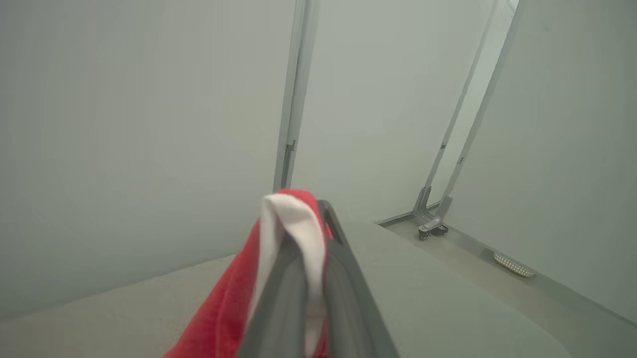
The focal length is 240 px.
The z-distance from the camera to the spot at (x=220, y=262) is 16.9 in.
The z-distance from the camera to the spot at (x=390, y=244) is 21.8 in.
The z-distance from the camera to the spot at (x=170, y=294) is 13.1 in.
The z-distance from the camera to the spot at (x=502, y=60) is 40.2 in.
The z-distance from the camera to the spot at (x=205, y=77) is 20.1 in.
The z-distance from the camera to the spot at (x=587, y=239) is 33.7 in.
